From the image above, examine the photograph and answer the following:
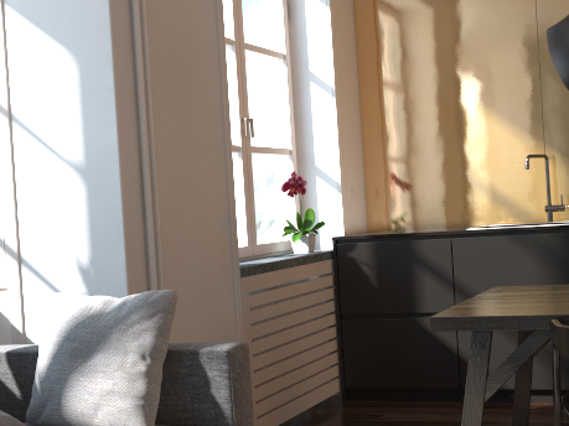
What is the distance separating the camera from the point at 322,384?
5.76m

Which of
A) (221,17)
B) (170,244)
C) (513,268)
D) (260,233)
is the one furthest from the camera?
(260,233)

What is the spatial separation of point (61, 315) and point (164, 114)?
1.08 m

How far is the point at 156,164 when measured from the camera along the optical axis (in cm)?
406

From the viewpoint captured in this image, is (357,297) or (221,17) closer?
(221,17)

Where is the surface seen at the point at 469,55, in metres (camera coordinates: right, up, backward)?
(1.05, 0.90, -6.27)

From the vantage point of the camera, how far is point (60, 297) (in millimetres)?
3520

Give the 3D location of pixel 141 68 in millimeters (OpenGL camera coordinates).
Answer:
(-521, 527, -4002)

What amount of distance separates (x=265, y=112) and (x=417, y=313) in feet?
46.2

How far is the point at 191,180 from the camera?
4404mm

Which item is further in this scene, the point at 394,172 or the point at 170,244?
the point at 394,172

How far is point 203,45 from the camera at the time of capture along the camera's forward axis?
4582 millimetres

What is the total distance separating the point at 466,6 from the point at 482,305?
2.88 m

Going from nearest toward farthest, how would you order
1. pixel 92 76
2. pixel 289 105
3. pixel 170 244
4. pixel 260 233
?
1. pixel 92 76
2. pixel 170 244
3. pixel 289 105
4. pixel 260 233

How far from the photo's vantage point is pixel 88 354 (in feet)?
10.9

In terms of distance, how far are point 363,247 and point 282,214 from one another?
18559 millimetres

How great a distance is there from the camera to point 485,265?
557cm

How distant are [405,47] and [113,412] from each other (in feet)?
12.3

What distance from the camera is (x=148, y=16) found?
13.6 feet

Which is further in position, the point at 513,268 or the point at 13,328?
the point at 513,268

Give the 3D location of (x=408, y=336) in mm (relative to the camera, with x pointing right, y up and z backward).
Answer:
(647, -644, -5729)

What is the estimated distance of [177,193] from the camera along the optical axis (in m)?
4.29

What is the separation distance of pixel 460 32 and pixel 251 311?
2356 mm
